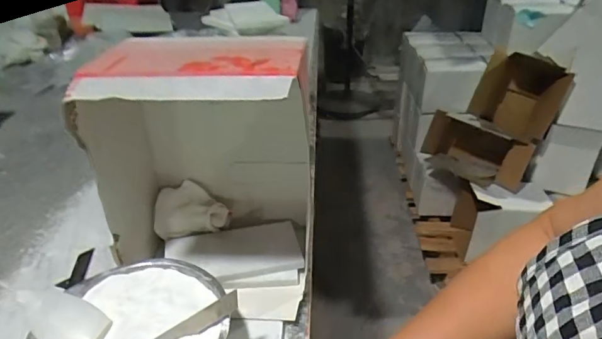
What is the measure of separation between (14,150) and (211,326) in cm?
66.0

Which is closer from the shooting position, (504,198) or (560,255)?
(560,255)

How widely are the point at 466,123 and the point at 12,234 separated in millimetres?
1483

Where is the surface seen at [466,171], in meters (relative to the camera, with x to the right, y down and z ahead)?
(0.642, 0.009, 1.741)

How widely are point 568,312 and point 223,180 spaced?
1.444 feet

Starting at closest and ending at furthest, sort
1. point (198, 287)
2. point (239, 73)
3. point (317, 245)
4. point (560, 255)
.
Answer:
1. point (560, 255)
2. point (239, 73)
3. point (198, 287)
4. point (317, 245)

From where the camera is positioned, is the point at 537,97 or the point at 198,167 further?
the point at 537,97

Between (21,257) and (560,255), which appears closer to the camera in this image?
(560,255)

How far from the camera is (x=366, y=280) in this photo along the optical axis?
5.313 ft

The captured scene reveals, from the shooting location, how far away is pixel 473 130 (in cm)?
165.7

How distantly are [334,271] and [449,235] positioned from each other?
1.537 feet

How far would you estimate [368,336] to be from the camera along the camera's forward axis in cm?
141.4

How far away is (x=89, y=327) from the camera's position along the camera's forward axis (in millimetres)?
396

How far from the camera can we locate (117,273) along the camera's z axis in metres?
0.452

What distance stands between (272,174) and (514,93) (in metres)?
1.544

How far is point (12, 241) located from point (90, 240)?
0.126 m

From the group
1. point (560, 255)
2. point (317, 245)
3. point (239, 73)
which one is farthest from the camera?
point (317, 245)

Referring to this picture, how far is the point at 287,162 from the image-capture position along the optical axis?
0.536m

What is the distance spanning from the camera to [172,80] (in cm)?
36.7

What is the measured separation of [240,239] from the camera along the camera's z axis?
21.54 inches

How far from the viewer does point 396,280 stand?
5.473 ft

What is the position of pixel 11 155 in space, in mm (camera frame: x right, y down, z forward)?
(-532, -26, 822)

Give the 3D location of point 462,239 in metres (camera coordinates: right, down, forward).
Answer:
(0.609, 0.262, 1.691)
